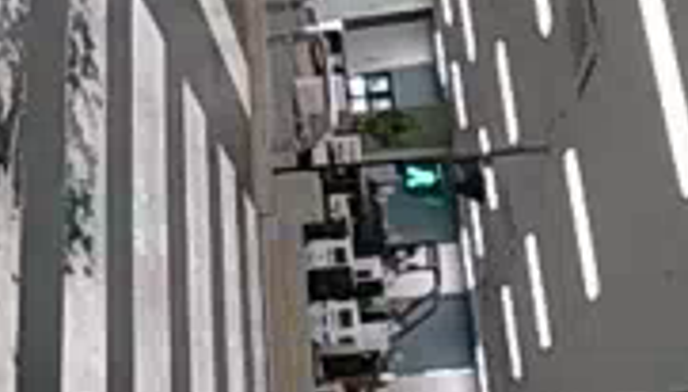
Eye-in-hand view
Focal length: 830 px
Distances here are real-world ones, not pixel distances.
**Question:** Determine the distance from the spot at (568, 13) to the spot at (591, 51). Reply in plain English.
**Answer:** About 0.53 meters apart.

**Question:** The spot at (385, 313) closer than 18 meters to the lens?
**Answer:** Yes

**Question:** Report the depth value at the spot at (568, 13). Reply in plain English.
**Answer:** Estimated at 6.02 meters.

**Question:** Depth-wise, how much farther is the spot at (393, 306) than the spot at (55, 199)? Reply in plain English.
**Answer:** Looks like 5.22 meters.

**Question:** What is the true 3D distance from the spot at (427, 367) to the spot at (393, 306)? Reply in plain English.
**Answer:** Somewhere around 0.65 meters.

